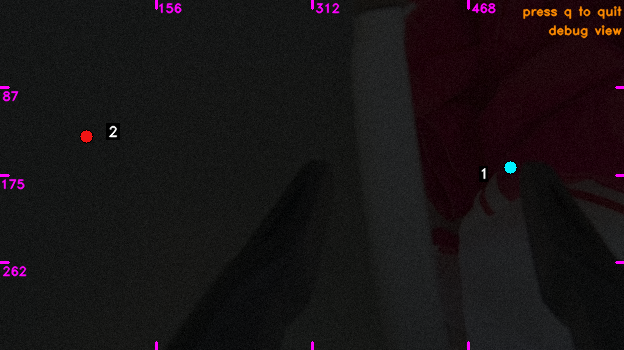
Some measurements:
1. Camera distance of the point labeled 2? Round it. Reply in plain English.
Roughly 22 cm from the viewpoint.
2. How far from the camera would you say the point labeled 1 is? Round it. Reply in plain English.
About 17 cm.
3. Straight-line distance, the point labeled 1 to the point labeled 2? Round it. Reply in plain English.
18 cm or so.
